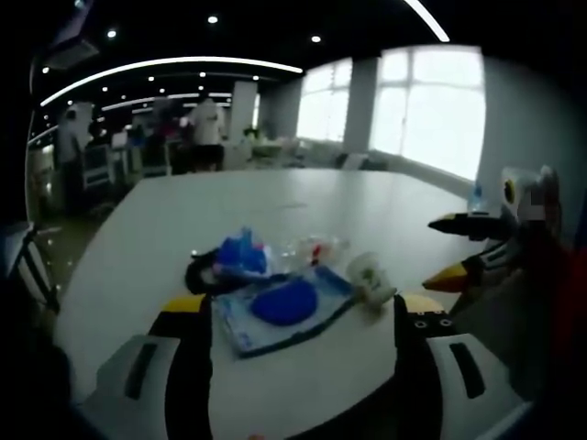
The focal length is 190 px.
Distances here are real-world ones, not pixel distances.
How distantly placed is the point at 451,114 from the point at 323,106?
2719 millimetres

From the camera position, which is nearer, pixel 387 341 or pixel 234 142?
pixel 387 341

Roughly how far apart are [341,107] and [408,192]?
285.2 centimetres

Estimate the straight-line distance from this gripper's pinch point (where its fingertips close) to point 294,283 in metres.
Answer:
0.213

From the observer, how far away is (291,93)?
4.559m

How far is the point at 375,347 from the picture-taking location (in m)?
0.217

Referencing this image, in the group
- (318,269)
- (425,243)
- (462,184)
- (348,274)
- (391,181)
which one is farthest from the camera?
(462,184)

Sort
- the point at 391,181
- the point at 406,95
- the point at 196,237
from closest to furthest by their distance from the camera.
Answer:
the point at 196,237
the point at 391,181
the point at 406,95

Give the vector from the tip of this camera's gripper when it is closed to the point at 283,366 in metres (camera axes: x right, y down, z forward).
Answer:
(-0.019, 0.137, 0.064)

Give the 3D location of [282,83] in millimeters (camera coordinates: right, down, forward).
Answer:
(-546, -3883, 4788)

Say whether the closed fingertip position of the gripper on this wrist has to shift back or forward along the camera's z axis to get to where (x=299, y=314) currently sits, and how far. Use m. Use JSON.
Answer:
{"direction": "forward", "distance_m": 0.134}

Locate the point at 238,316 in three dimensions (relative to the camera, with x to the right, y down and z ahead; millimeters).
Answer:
(-90, 145, 242)

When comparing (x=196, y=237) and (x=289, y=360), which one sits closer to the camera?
(x=289, y=360)

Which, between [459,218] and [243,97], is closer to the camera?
[459,218]

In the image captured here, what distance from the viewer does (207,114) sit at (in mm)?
2190

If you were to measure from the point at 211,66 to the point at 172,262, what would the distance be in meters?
5.530

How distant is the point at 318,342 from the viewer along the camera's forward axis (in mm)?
228

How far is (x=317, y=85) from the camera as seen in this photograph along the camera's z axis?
12.122 feet

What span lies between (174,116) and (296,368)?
3495 millimetres

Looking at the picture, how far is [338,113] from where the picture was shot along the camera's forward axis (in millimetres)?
3348

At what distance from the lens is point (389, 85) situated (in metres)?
2.282

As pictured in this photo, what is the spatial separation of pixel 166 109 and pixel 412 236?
347.5 centimetres

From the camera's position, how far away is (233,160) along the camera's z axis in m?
2.999

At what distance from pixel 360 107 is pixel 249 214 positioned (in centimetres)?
311.0

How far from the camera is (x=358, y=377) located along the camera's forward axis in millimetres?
174

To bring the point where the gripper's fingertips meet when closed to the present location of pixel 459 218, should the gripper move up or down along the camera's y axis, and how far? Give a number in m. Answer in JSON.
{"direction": "up", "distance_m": 0.046}

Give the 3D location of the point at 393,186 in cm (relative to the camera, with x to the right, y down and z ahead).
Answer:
(63.6, -20.1, 123.9)
